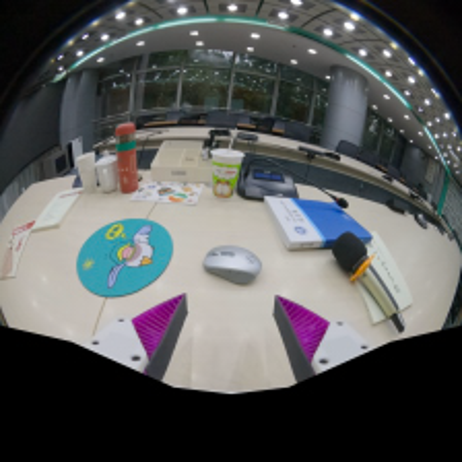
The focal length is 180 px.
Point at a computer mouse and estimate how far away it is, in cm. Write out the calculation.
Location: (234, 262)
Edges: (208, 253), (258, 273)
Span in pixels = sqrt((258 - 208)**2 + (273 - 253)**2) = 54 px
Actual span ~ 9.1 cm
Depth = focal length * actual span / span in pixels = 180 * 9.1 / 54 = 30.3 cm
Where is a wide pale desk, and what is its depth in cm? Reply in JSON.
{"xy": [248, 310], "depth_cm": 25.6}
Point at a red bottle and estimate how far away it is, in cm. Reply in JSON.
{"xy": [126, 157], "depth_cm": 44.0}
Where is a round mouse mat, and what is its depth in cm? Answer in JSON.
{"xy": [124, 256], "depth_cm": 30.1}
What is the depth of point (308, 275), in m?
0.324
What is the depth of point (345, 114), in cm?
251.4
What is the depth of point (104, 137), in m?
3.779
